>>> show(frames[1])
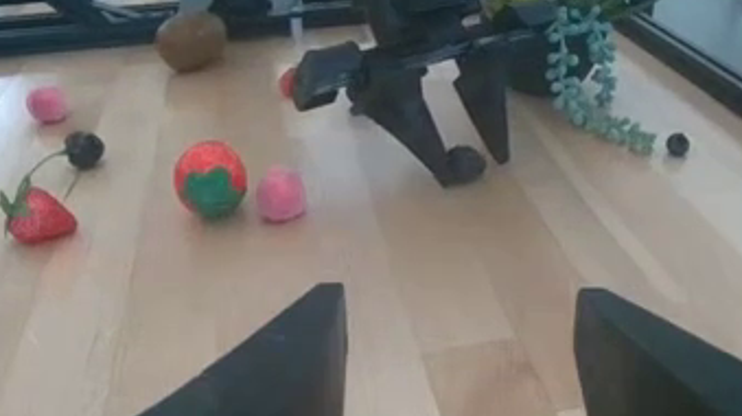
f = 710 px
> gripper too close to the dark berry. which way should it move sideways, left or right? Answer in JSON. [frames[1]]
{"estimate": "right"}
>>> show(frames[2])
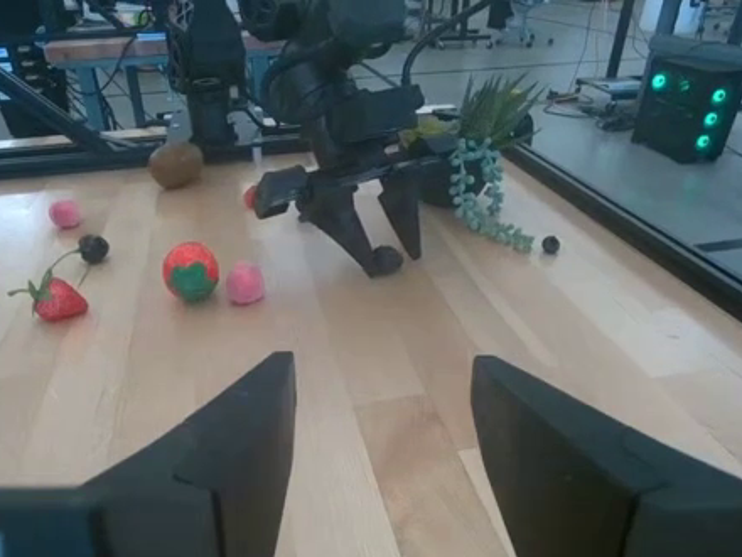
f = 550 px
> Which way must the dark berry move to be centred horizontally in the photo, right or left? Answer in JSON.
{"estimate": "right"}
